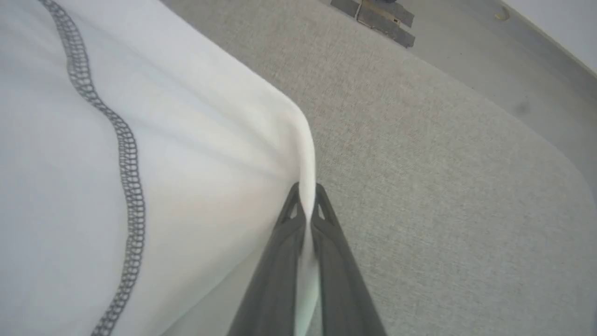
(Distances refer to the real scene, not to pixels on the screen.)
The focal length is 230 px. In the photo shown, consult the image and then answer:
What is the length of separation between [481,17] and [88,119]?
3.399 ft

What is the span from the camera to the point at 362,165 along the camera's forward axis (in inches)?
5.78

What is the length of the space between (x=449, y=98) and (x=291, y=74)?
12.9 centimetres

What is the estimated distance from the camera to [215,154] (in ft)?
0.40

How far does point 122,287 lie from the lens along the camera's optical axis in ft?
0.33

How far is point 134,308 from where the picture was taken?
10.1 cm

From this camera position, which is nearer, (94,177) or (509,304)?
(94,177)

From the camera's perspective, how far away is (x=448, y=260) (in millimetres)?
151

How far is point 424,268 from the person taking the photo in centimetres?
14.5

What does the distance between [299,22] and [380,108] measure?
8.3 centimetres

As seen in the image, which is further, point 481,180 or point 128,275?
point 481,180

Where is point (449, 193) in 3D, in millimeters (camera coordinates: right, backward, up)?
(106, -160, -19)

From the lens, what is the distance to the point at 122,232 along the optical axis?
0.11m

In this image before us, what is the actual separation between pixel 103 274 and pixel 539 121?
3.595 ft

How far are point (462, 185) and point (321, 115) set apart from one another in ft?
0.38

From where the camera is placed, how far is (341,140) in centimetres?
14.6

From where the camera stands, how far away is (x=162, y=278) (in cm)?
10.6

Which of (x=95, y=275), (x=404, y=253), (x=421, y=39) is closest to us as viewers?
(x=95, y=275)

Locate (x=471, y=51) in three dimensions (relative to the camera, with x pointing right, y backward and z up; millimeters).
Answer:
(540, -701, 360)

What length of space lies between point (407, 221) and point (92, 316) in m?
0.17

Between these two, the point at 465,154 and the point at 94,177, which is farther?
the point at 465,154

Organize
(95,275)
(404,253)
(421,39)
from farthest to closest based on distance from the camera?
1. (421,39)
2. (404,253)
3. (95,275)

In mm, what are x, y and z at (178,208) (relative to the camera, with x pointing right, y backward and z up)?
(-59, -113, -21)
